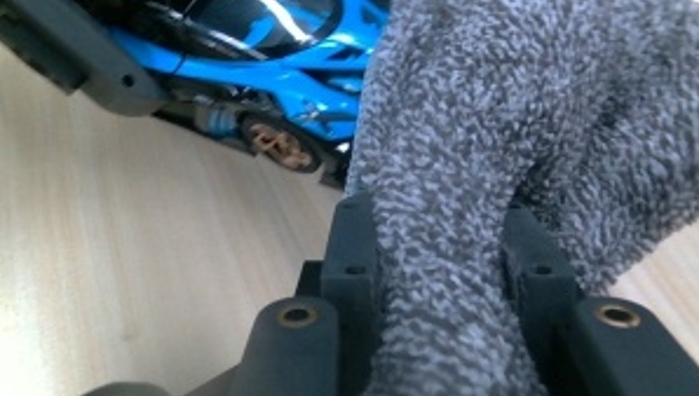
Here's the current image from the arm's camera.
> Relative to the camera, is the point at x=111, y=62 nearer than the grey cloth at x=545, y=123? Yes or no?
no
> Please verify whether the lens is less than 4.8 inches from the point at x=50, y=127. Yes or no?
no
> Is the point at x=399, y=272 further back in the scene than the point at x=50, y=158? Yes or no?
no
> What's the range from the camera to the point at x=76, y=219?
about 7.5 inches
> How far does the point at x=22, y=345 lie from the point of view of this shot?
about 6.6 inches
